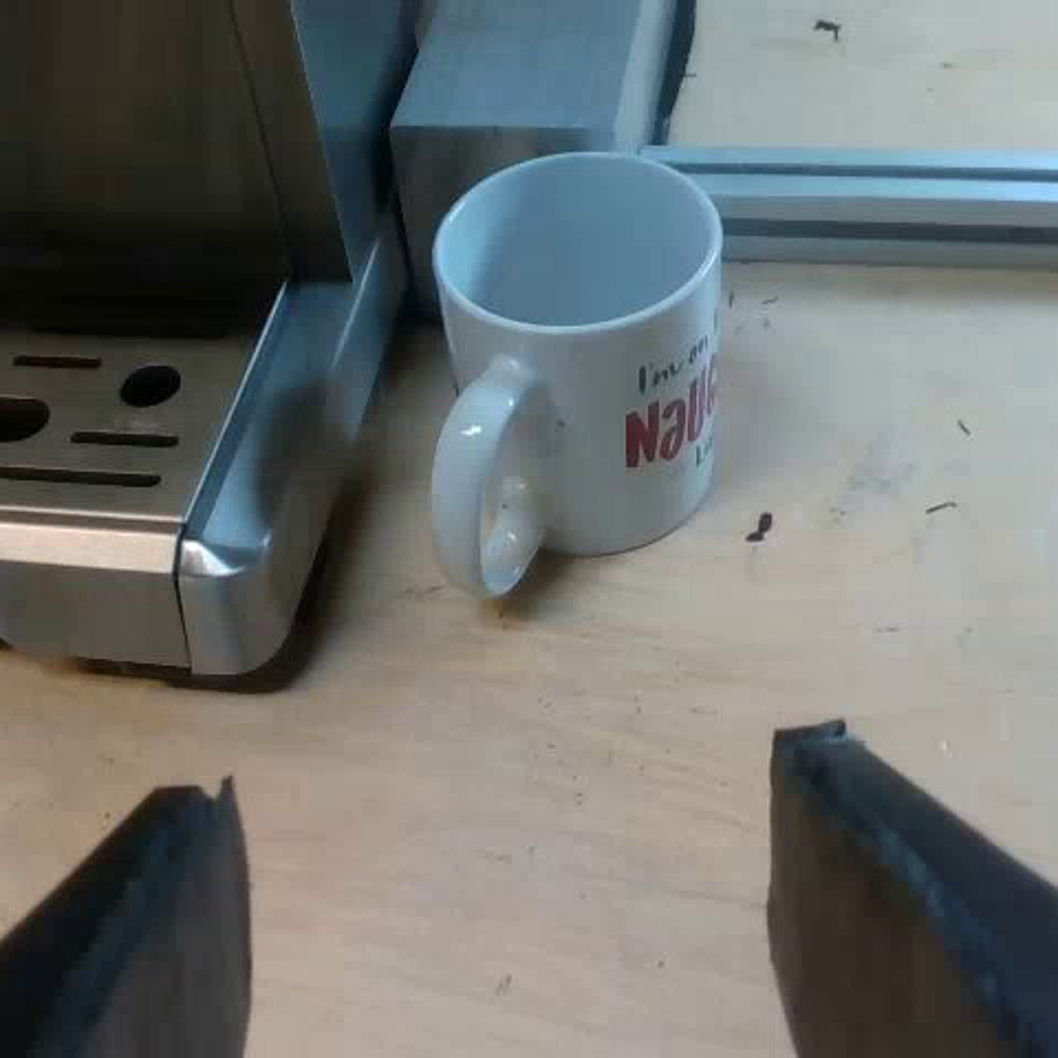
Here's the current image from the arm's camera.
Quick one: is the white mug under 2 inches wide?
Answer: No.
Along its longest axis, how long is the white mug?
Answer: 4.8 inches.
